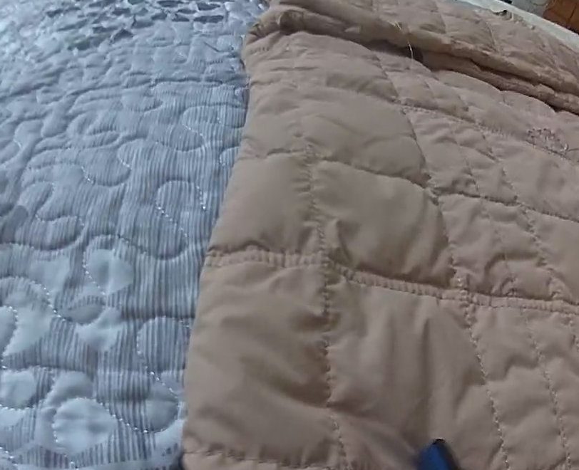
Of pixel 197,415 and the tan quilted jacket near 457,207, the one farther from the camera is the tan quilted jacket near 457,207.
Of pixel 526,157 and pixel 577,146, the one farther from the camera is pixel 577,146.
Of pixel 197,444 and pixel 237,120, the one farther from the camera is pixel 237,120.
